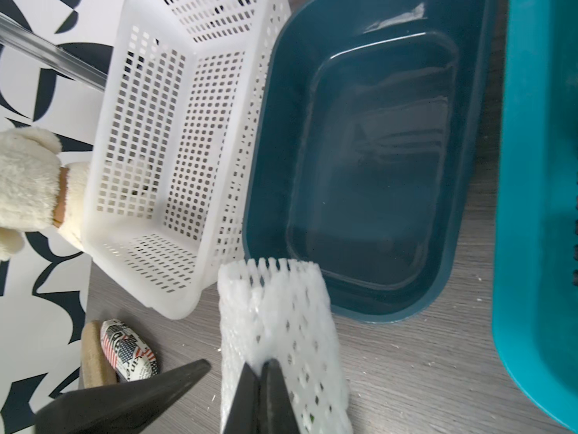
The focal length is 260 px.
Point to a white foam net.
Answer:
[279, 310]

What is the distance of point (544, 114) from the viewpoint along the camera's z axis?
0.395 ft

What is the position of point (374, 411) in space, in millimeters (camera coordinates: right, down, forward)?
(75, 160, 237)

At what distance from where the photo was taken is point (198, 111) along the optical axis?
38.2 centimetres

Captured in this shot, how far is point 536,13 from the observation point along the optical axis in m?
0.124

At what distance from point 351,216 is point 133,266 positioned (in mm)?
247

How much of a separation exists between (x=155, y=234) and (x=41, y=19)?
1.425 feet

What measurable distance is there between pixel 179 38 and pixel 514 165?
0.424 metres

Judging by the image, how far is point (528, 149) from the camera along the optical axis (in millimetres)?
121

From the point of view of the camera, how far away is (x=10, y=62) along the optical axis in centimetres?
45.5

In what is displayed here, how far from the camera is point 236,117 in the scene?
0.208 metres

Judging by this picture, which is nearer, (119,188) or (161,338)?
(119,188)

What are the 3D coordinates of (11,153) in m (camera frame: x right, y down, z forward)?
(-0.353, -0.076, 0.299)

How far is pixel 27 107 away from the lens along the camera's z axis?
1.577 feet

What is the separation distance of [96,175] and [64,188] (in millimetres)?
55

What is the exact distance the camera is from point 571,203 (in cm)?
19.1

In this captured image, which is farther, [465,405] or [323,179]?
[323,179]

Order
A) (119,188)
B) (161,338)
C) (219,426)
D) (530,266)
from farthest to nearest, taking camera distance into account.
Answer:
(161,338)
(119,188)
(219,426)
(530,266)
